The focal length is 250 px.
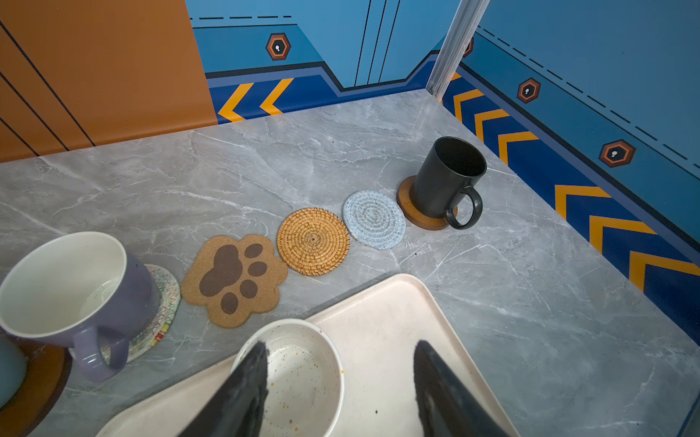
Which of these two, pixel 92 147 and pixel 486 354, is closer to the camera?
pixel 486 354

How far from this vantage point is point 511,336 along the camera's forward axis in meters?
0.351

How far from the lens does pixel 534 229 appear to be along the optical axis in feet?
1.548

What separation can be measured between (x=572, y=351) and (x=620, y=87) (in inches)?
16.54

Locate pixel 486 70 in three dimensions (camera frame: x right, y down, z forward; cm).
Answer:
(33.2, -33.7, 60.7)

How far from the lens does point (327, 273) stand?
1.143ft

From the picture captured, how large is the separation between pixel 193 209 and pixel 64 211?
161mm

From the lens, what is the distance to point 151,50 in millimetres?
360

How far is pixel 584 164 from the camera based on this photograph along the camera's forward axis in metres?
0.505

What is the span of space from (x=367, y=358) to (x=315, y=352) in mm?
71

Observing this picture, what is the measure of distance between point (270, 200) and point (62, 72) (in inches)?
12.83

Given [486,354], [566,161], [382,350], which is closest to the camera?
[382,350]

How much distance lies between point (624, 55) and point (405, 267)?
0.494m

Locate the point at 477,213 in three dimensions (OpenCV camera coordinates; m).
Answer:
(0.179, -0.007, 0.355)

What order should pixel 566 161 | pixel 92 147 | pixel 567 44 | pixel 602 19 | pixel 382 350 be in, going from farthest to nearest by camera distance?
pixel 566 161
pixel 567 44
pixel 602 19
pixel 92 147
pixel 382 350

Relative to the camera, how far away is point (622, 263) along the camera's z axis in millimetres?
501

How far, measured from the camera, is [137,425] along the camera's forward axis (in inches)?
9.05

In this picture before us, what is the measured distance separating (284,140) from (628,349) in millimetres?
627

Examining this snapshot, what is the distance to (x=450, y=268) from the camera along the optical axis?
39.2 centimetres

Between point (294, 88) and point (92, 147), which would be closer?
point (92, 147)

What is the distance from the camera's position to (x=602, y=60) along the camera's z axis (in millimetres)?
444

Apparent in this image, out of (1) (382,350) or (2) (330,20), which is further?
(2) (330,20)

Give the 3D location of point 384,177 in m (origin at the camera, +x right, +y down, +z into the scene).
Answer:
(0.064, -0.074, 0.473)
